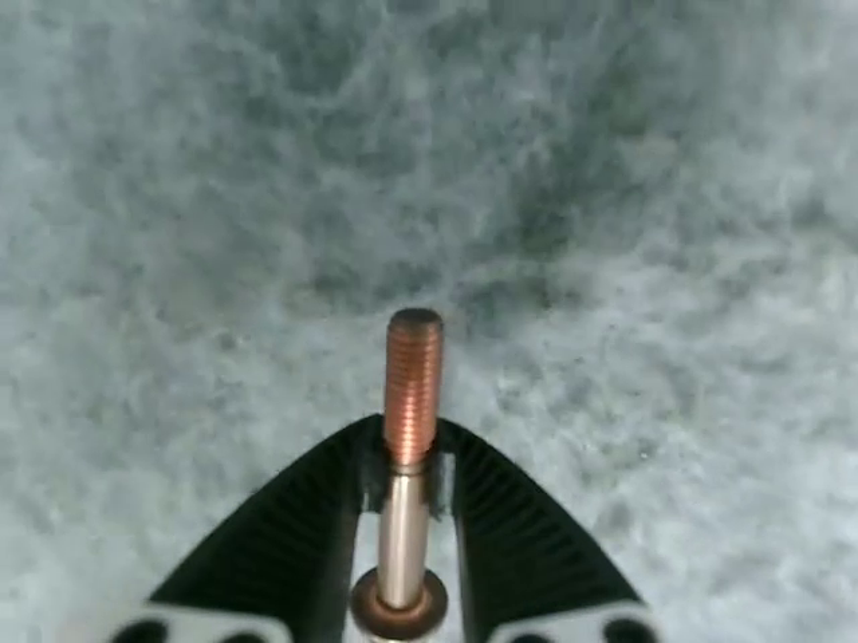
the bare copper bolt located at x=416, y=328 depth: 0.11m
